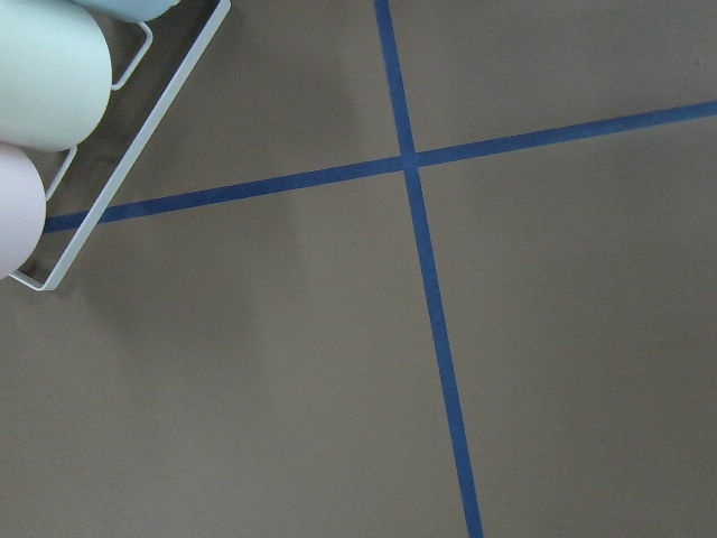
- Work out how far the surface at [543, 515] is from the camera's viewpoint. No need to be exact.
- 34 centimeters
- From this vantage point, how far off is the cup rack at [140, 147]? No need to be exact.
- 34 centimeters
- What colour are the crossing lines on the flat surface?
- Blue.
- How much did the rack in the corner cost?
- I can't tell the rack's price from a photo.
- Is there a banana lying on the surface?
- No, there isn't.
